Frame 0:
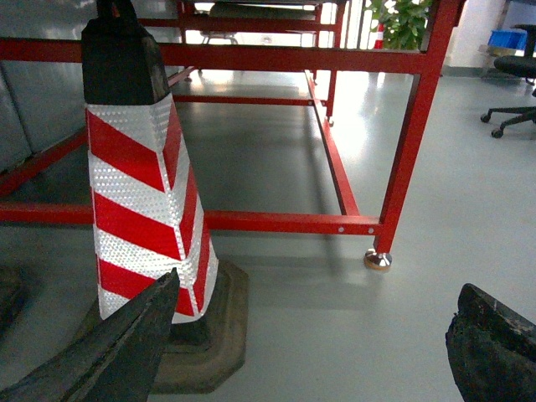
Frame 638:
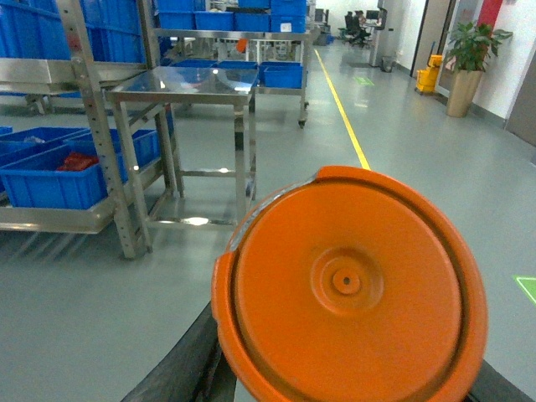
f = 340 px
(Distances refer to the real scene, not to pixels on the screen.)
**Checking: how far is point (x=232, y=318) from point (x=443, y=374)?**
0.041 meters

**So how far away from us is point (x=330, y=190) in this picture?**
0.068 meters

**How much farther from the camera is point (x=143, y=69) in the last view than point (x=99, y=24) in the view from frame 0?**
1.258 meters

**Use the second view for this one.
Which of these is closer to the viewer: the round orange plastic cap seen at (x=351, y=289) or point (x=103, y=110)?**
The round orange plastic cap seen at (x=351, y=289)

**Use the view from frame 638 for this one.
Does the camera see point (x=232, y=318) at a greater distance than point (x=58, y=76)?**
No

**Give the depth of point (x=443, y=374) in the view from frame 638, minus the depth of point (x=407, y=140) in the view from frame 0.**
-0.712 meters

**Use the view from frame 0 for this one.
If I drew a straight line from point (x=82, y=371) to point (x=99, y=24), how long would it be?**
0.539 meters

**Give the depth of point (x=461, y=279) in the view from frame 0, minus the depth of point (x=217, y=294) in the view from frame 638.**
0.876 meters

